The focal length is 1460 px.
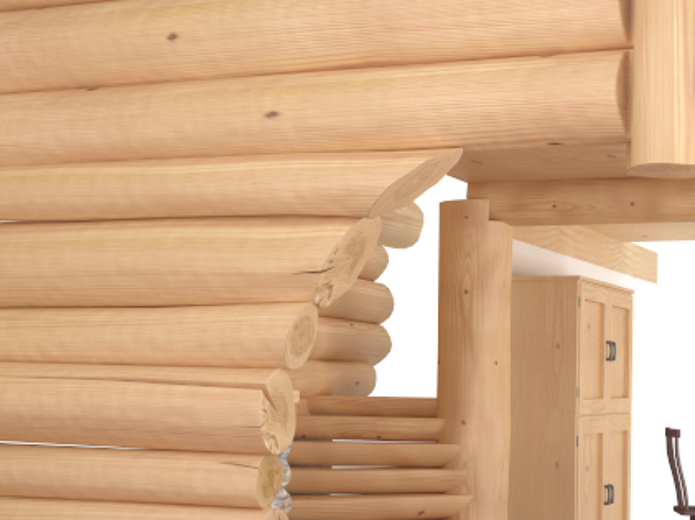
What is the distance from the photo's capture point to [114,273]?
8102mm

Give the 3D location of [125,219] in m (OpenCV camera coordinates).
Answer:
(-1.24, -0.22, 8.27)

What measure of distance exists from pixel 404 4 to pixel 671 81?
4.77ft

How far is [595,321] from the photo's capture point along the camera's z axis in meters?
11.8

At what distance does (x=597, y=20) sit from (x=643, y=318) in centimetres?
926

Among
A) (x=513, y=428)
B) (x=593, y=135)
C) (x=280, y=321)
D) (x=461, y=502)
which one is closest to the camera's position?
(x=593, y=135)

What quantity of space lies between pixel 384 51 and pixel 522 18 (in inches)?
30.0

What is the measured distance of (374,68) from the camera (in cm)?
762

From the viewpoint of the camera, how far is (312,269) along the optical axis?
765 centimetres

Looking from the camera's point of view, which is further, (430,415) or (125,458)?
(430,415)

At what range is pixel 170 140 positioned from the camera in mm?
7980

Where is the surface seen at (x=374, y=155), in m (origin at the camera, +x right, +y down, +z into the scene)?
(0.14, -0.53, 7.54)

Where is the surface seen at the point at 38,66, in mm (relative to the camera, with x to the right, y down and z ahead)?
(-1740, -1085, 8386)

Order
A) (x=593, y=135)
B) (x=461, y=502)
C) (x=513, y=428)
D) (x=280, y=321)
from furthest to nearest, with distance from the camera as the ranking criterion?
(x=513, y=428) → (x=461, y=502) → (x=280, y=321) → (x=593, y=135)

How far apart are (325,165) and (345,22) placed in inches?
29.0

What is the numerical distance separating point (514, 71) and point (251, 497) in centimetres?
256

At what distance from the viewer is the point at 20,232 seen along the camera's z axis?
27.6 ft

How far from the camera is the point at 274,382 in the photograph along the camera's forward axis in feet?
25.3

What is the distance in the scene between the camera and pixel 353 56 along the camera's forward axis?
7648mm

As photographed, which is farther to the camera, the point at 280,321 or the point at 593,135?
the point at 280,321

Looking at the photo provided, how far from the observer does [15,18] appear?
27.8 feet

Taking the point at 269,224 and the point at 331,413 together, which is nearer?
the point at 269,224

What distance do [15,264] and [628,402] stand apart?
623 centimetres
